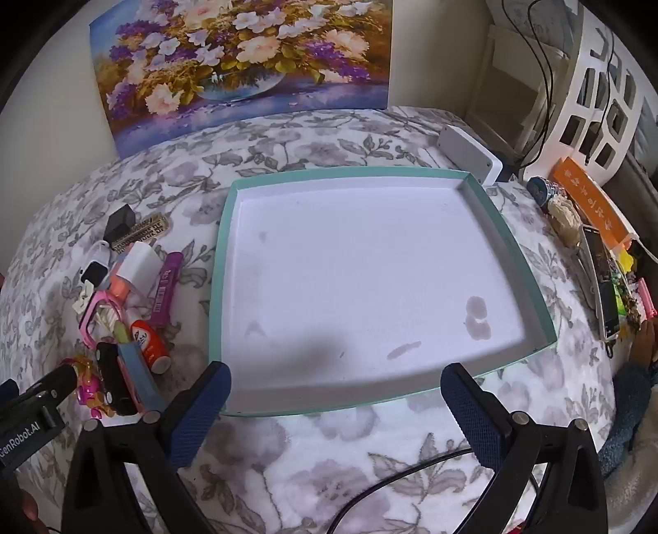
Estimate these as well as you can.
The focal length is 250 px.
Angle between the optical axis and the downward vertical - 33 deg
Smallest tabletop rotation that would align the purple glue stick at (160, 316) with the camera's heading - 1 deg
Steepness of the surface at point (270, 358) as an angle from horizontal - 0 deg
